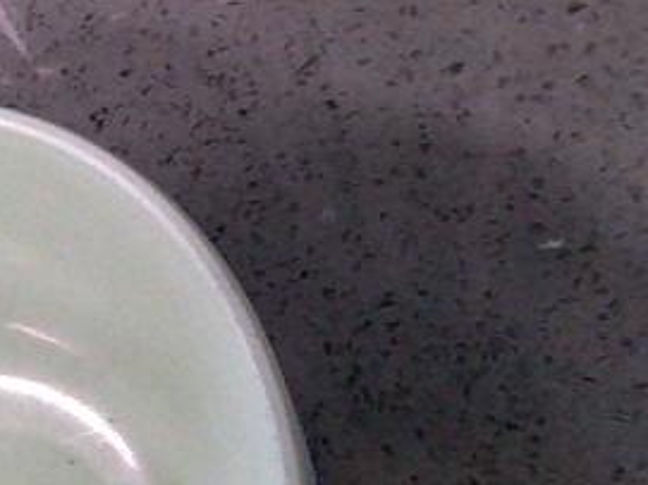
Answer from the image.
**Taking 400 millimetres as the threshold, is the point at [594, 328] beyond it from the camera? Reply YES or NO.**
NO

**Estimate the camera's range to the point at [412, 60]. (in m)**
0.197 metres

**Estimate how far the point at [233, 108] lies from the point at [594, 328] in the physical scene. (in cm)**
8.2 centimetres

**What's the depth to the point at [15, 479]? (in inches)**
6.7 inches

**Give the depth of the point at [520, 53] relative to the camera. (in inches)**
7.6 inches

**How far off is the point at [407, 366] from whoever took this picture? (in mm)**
180 millimetres

